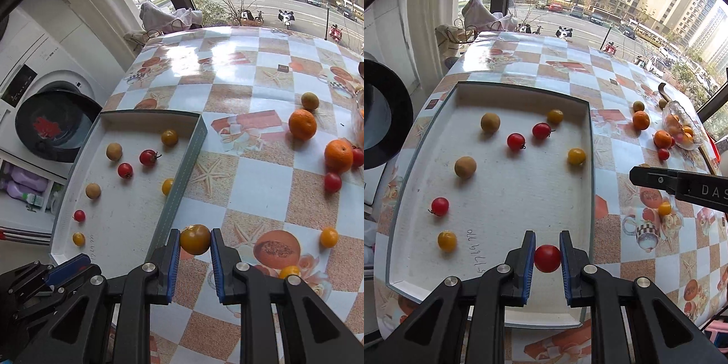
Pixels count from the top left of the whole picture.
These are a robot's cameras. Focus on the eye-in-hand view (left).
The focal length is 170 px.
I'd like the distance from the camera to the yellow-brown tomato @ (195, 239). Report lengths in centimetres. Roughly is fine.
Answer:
The depth is 11 centimetres.
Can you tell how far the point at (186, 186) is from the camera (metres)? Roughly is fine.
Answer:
About 0.21 metres.
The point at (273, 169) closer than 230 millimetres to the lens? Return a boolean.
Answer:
True
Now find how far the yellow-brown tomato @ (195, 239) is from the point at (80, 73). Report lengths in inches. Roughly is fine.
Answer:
Just about 42 inches.
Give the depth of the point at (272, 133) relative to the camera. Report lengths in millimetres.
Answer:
188 millimetres from the camera.
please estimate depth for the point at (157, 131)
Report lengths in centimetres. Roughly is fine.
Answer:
Close to 25 centimetres.
